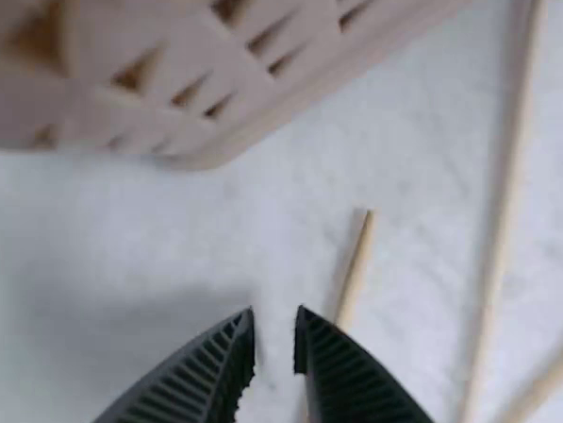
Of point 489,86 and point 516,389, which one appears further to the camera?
point 516,389

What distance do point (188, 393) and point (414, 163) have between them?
0.081m

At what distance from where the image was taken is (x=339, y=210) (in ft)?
0.403

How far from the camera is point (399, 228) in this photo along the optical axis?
5.02 inches

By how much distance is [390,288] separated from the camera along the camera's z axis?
13.7 centimetres

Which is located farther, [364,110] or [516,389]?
[516,389]

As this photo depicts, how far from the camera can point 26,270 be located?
0.128 m

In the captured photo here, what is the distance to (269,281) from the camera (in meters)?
0.133

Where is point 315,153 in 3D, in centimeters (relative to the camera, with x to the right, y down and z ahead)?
(0.9, -1.6, 11.5)

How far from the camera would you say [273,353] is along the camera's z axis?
146mm

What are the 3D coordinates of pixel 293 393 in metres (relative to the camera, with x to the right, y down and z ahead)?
(0.004, 0.064, 0.152)

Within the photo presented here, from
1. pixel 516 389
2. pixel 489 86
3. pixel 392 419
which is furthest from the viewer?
pixel 516 389

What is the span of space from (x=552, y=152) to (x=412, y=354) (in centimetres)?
7.8

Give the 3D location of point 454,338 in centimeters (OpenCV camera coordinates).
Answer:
(5.8, 4.3, 14.8)

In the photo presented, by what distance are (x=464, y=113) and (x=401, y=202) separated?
0.028m

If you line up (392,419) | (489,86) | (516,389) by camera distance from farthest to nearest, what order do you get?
(516,389)
(489,86)
(392,419)

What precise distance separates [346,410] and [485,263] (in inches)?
2.91

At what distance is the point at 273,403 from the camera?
15.3 centimetres

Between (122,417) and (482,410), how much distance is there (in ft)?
0.449

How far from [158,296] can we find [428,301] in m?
0.086

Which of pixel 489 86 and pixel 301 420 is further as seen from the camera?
pixel 301 420

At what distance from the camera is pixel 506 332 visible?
14.6 cm

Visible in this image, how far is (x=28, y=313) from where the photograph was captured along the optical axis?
0.135 metres
